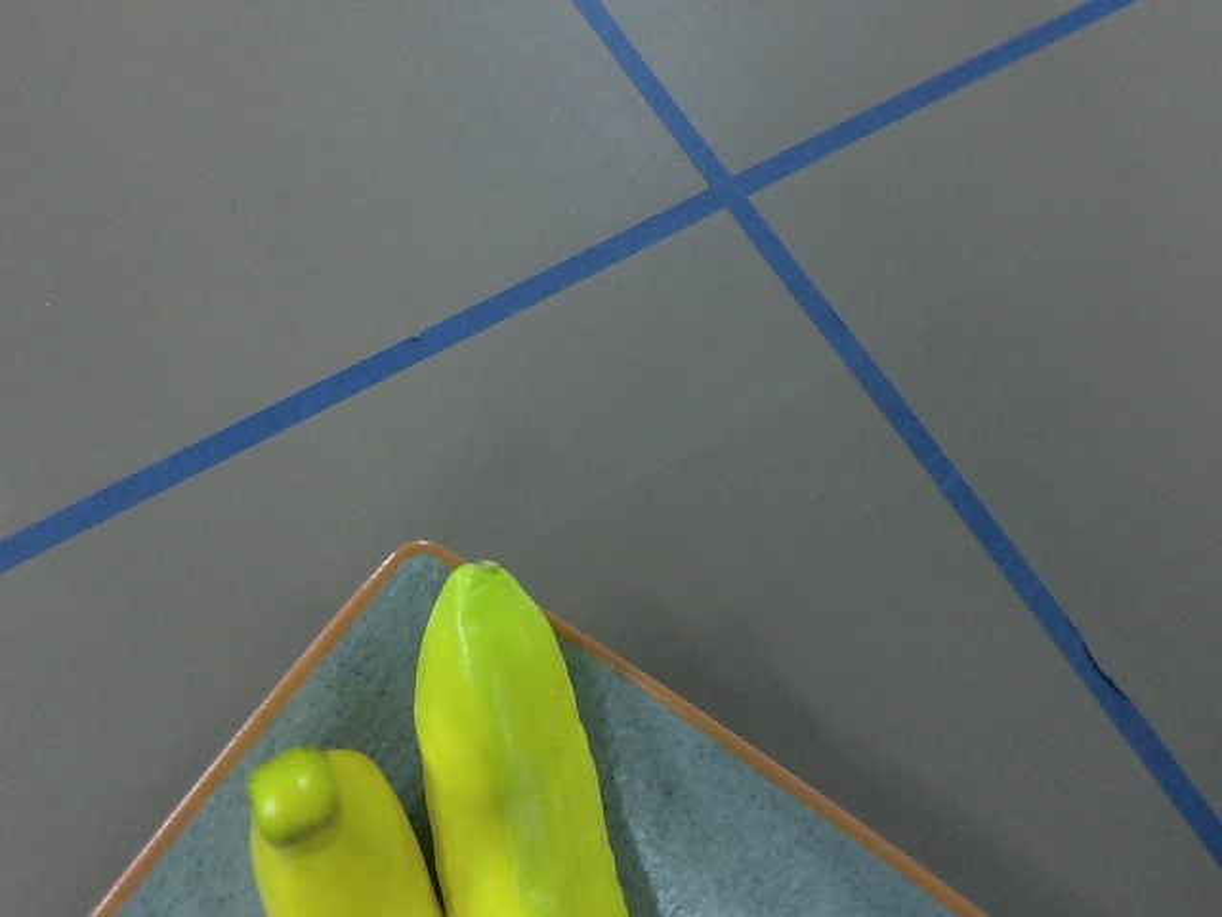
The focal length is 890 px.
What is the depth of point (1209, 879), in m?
0.282
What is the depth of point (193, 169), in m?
0.325
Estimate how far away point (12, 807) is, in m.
0.254
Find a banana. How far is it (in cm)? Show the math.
Pixel: (510, 782)
Edges: (424, 766), (583, 731)
Apparent size = sqrt((583 - 424)**2 + (766 - 731)**2) = 163 px
True size ~ 3.6 cm
Distance = focal length * true size / apparent size = 890 * 3.6 / 163 = 19.7 cm
